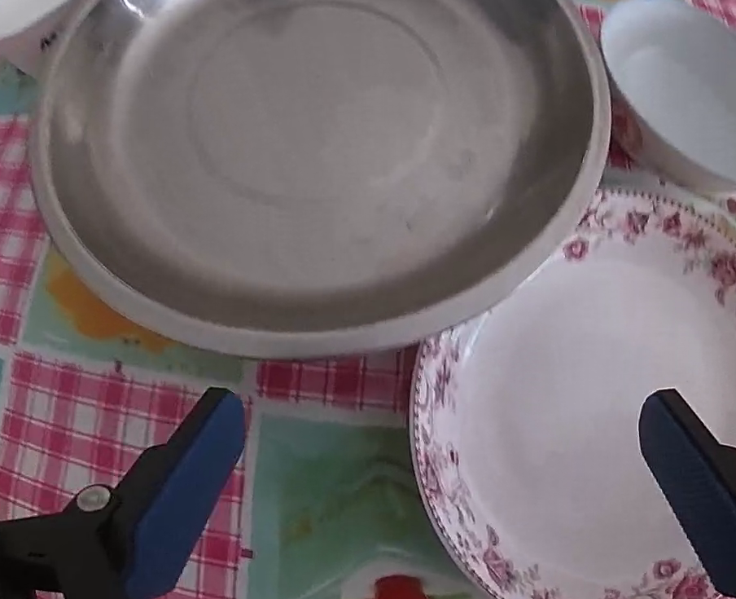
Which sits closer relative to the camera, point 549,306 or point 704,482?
point 704,482

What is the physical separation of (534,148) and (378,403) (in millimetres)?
119

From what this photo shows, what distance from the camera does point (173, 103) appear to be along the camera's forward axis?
0.194 meters

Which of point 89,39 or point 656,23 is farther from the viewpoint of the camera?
point 656,23

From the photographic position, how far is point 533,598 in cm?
14.7

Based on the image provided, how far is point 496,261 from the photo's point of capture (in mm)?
153

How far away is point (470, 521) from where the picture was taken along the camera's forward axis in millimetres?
163

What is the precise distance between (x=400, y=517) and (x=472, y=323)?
79mm

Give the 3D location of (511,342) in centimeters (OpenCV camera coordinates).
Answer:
(5.5, 1.7, 18.8)

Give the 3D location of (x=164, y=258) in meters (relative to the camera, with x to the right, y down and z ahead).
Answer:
(-0.074, -0.013, 0.170)

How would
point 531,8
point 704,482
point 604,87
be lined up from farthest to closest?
point 531,8 > point 604,87 > point 704,482

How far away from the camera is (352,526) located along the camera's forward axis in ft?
0.572

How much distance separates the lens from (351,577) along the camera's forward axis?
16.8 centimetres

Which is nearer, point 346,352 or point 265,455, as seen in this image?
point 346,352

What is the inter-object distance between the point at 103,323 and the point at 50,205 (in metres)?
0.065

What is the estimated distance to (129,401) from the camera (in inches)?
7.33

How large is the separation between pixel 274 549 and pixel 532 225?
151 millimetres

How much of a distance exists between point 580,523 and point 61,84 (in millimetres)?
271

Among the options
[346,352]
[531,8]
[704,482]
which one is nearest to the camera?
[704,482]

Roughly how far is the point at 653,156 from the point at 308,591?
0.723ft

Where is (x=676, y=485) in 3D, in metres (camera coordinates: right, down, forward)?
(0.059, 0.038, 0.080)

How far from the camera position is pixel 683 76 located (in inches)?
8.02

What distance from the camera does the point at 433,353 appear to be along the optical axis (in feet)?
0.553
